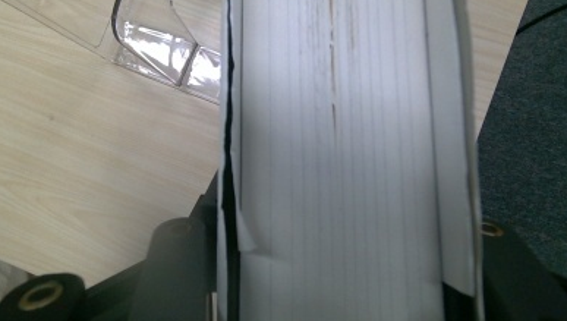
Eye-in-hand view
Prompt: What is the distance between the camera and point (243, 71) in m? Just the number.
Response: 0.070

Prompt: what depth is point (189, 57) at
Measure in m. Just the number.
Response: 0.309

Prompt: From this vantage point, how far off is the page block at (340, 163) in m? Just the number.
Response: 0.068

